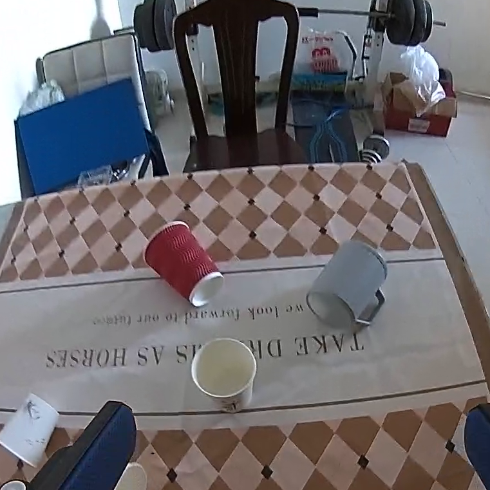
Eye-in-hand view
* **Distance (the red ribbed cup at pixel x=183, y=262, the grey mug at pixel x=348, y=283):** 236 mm
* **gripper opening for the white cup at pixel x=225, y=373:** 79 mm
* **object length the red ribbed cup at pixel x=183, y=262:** 128 mm
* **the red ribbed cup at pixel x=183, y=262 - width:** 75 mm
